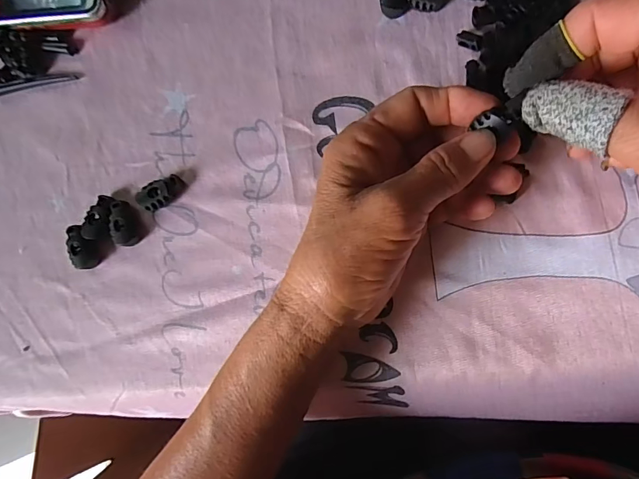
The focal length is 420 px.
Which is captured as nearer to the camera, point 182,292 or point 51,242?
point 182,292

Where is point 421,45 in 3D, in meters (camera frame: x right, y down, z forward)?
(0.064, -0.118, 0.250)

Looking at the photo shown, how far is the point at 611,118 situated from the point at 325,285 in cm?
13.1

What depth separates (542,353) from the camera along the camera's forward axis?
21.4 centimetres

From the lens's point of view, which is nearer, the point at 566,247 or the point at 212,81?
the point at 566,247

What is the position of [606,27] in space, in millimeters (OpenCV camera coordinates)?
(112, -83, 148)

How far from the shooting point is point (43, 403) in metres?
0.295

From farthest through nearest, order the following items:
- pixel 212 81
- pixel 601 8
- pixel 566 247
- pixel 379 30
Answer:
pixel 212 81
pixel 379 30
pixel 566 247
pixel 601 8

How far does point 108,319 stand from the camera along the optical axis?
11.27 inches

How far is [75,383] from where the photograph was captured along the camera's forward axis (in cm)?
28.7

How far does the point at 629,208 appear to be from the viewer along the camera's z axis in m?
0.208

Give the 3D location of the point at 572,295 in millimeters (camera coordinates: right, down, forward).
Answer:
(141, 31, 212)

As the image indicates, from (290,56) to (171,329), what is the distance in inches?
7.37

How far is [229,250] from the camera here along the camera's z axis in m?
0.270

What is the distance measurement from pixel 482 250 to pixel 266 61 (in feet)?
0.590

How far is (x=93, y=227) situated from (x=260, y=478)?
0.184 metres

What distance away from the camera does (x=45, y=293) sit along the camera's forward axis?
298 millimetres

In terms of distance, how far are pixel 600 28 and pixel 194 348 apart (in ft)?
0.874

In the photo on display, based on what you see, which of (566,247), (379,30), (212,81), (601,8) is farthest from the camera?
(212,81)

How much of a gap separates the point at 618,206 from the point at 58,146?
35.3cm

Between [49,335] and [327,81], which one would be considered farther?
[49,335]

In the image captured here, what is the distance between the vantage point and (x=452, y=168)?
183 millimetres

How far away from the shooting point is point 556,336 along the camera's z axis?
0.699 ft
